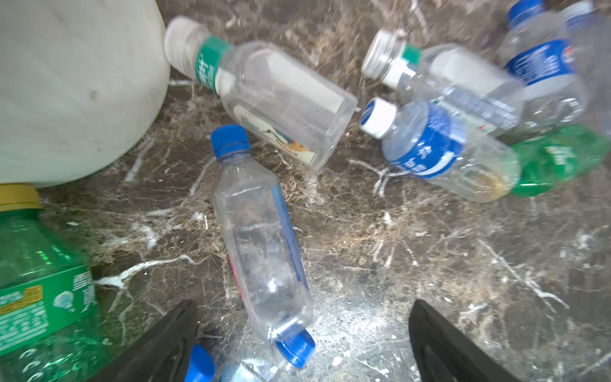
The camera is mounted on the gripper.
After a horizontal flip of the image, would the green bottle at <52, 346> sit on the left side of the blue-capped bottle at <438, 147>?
No.
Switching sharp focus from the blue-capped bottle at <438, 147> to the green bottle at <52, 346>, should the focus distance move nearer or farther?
Nearer.
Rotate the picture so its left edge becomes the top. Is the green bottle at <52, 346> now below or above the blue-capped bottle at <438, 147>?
Above.
